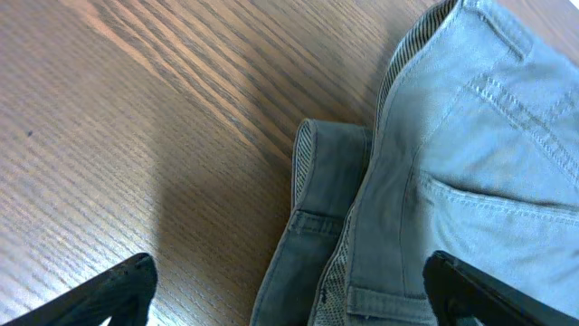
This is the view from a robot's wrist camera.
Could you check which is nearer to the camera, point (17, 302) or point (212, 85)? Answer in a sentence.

Point (17, 302) is nearer the lens.

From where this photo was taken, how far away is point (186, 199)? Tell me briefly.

Around 16.0 cm.

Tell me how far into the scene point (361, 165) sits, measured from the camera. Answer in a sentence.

Point (361, 165) sits about 16.5 cm away.

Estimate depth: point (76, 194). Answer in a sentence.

I'd say 14.5 cm.

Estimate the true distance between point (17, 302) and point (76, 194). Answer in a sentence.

The distance is about 5.1 cm.

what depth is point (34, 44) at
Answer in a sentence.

I'd say 15.3 cm.

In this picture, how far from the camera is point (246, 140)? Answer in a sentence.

The depth is 17.7 cm.

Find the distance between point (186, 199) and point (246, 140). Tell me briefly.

Approximately 4.8 cm.

